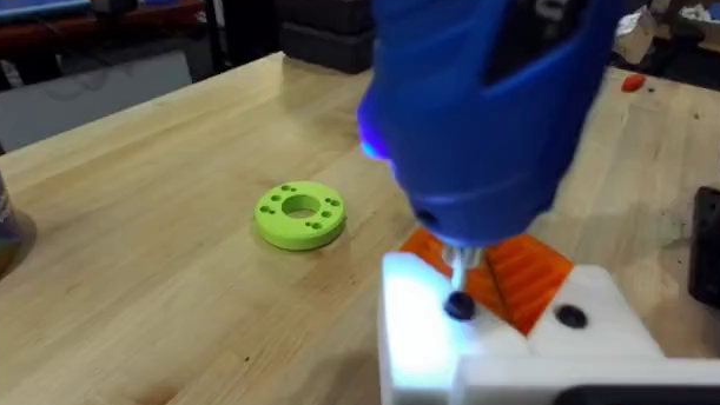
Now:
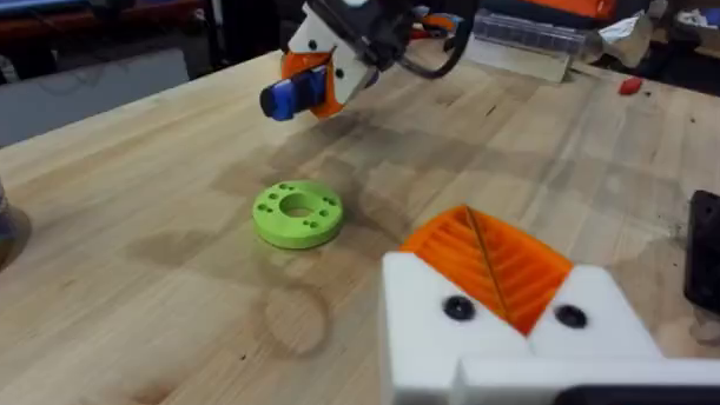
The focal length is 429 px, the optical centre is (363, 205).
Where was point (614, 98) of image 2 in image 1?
[617, 95]
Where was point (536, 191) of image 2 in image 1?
hidden
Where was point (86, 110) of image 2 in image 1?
[90, 113]
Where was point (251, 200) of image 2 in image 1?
[254, 202]
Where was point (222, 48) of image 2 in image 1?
[224, 51]
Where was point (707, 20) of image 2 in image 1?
[711, 15]
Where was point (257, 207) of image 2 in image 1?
[259, 209]
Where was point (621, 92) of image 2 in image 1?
[624, 89]
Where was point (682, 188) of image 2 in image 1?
[686, 185]
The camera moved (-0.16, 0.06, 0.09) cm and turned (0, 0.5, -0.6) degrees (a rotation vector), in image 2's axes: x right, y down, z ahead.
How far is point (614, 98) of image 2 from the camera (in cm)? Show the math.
In image 1: (617, 95)
Lens distortion: small
Without the rotation = (617, 95) rotated by (0, -0.5, 0.6) degrees = (613, 98)
Disparity in x = 613 - 614 = -1 px, too small to triangulate
Depth ≈ 73.8 cm
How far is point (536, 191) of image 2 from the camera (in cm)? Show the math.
In image 1: hidden, so can't triangulate
Depth ≈ 50.3 cm
